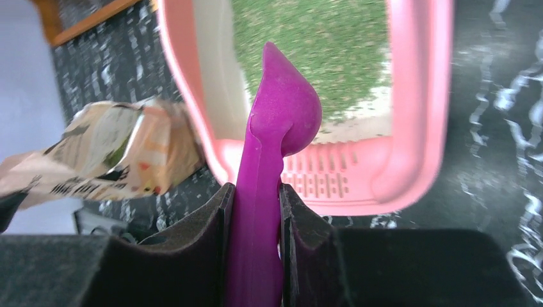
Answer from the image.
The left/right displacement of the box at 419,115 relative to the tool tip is 5.0 in right.
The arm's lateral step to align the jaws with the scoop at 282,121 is 0.6 in right.
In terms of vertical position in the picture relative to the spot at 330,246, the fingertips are further up.
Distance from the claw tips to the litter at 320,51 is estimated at 10.1 in.
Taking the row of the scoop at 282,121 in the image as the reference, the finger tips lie below it.
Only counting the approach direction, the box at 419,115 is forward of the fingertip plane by 3.3 in.
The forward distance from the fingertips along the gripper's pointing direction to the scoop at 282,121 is 1.5 in.
